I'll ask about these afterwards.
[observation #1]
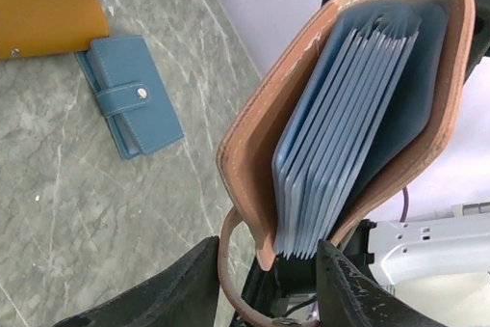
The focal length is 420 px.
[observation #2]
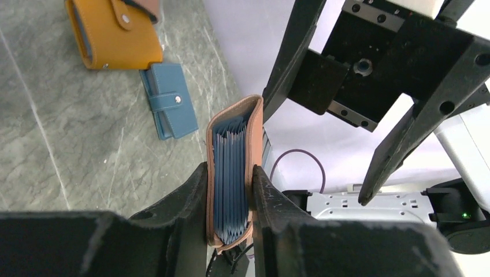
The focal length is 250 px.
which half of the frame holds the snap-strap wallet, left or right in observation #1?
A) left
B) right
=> A
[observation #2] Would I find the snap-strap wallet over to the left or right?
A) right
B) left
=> B
